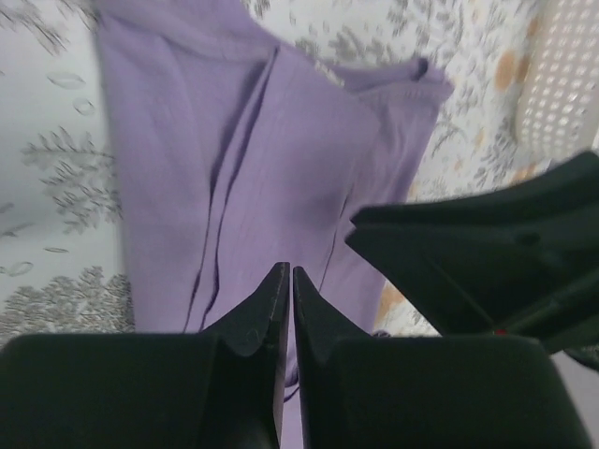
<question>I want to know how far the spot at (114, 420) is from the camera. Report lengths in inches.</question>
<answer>1.1 in.</answer>
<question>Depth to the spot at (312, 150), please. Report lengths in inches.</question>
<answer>8.6 in.</answer>
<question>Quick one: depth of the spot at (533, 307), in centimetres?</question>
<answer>16.4 cm.</answer>
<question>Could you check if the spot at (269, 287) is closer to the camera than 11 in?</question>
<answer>Yep.</answer>
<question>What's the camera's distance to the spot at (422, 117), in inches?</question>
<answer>11.0 in.</answer>
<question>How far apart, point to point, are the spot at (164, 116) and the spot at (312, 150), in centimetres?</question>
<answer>8.7 cm.</answer>
